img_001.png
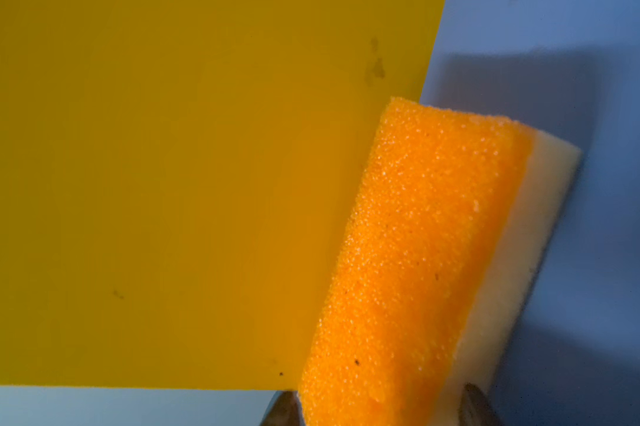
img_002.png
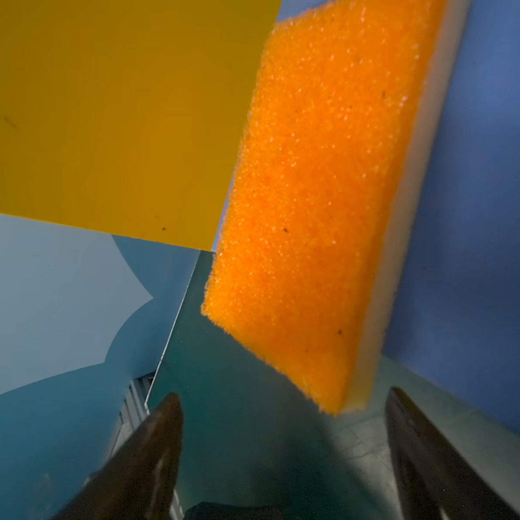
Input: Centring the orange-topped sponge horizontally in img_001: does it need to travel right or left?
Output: left
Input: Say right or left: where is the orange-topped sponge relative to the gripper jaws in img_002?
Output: right
